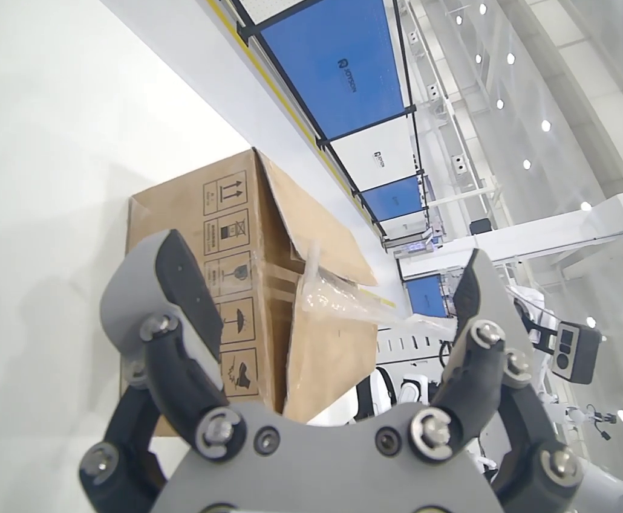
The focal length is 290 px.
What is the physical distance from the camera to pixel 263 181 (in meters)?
0.26

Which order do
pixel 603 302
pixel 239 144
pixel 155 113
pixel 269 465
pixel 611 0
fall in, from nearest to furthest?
pixel 269 465 < pixel 155 113 < pixel 239 144 < pixel 611 0 < pixel 603 302

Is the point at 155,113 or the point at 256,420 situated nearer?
the point at 256,420

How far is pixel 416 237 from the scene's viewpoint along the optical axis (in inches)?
248.06

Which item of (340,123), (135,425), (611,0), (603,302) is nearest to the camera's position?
(135,425)

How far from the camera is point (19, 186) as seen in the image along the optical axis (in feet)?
0.76

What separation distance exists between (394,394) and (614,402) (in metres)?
6.15

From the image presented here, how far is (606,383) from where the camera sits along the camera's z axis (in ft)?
17.04

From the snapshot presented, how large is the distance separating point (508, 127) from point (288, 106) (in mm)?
6653

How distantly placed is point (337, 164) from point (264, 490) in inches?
154.70

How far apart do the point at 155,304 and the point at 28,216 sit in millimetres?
244

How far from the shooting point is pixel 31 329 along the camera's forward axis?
0.22 meters

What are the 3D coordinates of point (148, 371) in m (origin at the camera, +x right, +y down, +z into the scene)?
(-0.040, 0.029, 0.074)

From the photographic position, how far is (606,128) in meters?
4.53

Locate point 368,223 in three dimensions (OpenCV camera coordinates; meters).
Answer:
(1.053, -0.612, 5.237)

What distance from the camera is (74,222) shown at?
0.872ft

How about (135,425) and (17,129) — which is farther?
(17,129)

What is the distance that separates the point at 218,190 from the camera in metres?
0.27

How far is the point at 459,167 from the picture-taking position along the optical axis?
6.75 meters

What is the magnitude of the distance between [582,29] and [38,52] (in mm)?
8363

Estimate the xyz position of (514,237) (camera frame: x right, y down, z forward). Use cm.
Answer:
(438.8, -40.9, 592.7)

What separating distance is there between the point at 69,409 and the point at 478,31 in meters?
9.42

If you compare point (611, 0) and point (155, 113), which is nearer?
point (155, 113)
